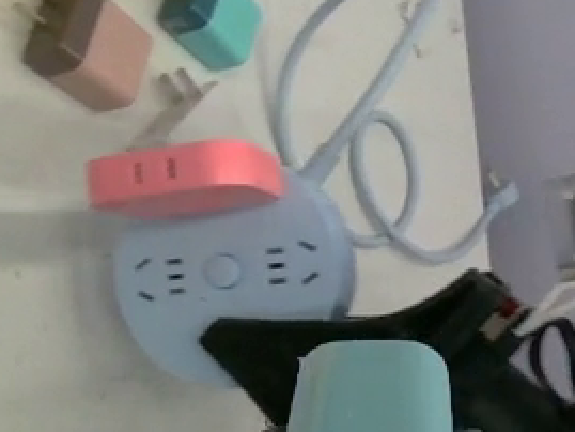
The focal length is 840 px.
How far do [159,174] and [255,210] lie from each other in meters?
0.056

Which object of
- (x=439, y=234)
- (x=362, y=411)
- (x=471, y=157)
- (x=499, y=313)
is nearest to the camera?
(x=362, y=411)

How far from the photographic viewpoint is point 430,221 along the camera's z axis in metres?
0.644

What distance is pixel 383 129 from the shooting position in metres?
0.610

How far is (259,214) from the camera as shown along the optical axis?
0.354 meters

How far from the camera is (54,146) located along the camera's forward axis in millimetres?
399

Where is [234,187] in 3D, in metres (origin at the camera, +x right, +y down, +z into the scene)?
(-0.018, -0.010, 0.310)

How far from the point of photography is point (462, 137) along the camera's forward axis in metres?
0.703

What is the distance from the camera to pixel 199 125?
0.444m

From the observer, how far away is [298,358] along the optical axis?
33.5cm

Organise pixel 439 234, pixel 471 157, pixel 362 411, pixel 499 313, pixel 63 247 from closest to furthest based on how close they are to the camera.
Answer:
pixel 362 411
pixel 499 313
pixel 63 247
pixel 439 234
pixel 471 157

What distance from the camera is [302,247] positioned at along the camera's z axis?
0.349 meters

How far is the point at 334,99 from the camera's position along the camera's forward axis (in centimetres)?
56.8

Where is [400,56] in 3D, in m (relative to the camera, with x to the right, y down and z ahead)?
(0.084, -0.116, 0.622)

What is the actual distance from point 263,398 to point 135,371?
97mm

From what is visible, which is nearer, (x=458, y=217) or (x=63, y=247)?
(x=63, y=247)

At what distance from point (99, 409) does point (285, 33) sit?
0.261m

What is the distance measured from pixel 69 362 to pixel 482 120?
1.654 feet

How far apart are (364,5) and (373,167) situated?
11.7 centimetres

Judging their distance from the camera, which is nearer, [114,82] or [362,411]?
[362,411]

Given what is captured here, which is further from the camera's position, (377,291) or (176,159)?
(377,291)

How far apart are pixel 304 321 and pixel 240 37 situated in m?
0.189

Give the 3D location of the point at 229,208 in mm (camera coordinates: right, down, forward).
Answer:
(-22, -2, 345)
